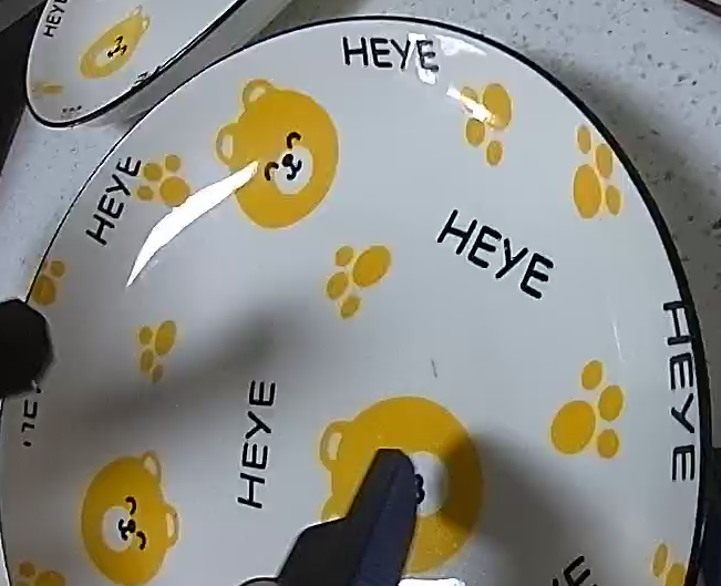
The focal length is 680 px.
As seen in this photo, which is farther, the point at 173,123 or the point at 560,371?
the point at 173,123

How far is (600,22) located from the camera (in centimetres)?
17.7

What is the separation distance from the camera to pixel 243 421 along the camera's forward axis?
0.651 ft

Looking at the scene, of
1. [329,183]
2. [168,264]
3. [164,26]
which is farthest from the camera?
[164,26]

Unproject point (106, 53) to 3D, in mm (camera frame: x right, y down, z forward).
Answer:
(-129, -112, 301)

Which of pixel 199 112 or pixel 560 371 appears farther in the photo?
pixel 199 112

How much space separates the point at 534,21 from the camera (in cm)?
19.1

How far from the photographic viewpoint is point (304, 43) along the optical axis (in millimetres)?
191

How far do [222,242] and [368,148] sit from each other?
62 mm

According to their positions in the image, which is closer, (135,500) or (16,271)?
(135,500)

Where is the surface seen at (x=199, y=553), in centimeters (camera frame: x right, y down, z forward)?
(-5.3, 7.8, 19.4)

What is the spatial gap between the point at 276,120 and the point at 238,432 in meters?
0.094

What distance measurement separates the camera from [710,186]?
146 mm

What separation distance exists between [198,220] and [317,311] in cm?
6.3

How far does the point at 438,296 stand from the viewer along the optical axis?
6.71 inches

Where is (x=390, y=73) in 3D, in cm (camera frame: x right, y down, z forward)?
(0.6, -5.9, 17.7)

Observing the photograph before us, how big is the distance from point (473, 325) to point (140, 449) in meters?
0.125

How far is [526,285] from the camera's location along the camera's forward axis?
153mm

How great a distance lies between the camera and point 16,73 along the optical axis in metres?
0.410

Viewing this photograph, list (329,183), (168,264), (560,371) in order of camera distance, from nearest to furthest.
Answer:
(560,371)
(329,183)
(168,264)

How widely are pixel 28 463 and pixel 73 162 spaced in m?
0.158

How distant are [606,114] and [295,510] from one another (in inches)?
5.36

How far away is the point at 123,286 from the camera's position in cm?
23.9
